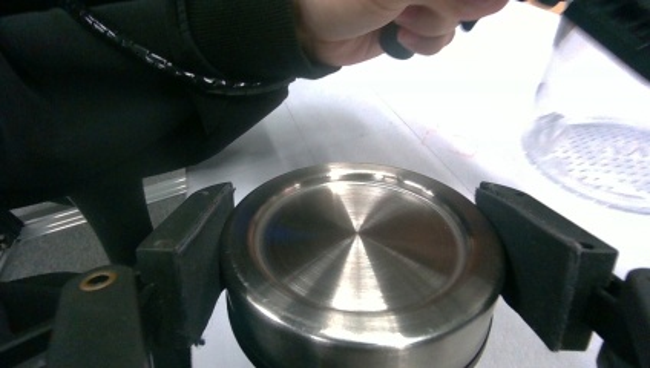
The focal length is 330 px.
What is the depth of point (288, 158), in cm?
28.7
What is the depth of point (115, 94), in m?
0.213
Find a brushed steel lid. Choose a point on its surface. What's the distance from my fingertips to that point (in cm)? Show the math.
Where the fingertips would meet: at (350, 203), depth ≈ 11.2 cm
Brushed steel lid: at (362, 261), depth ≈ 7.6 cm
Ahead = object depth - fingertip depth = 7.6 - 11.2 = -3.6 cm
Right of the fingertips ≈ 0.0 cm
Down from the fingertips ≈ 1.1 cm
Distance = √(ahead² + right² + down²) = √((-3.6)² + 0.0² + 1.1²) = 3.8 cm
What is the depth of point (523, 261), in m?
0.075
